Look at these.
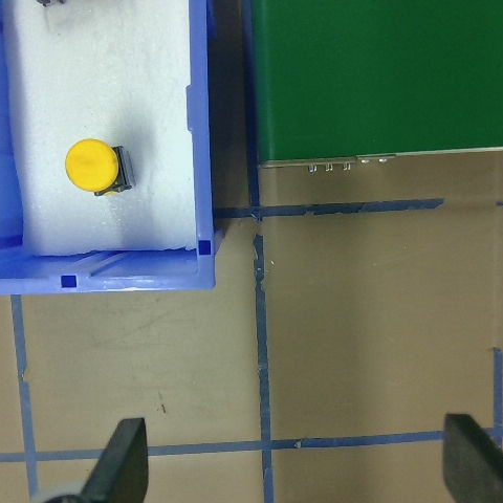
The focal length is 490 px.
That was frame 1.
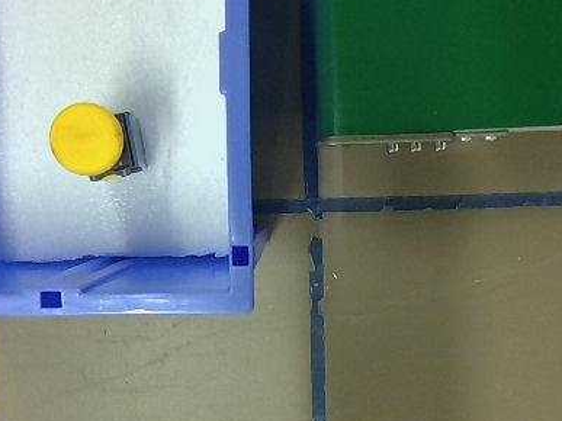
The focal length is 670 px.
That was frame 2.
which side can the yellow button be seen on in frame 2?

Left

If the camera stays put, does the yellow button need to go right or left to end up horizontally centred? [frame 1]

Right

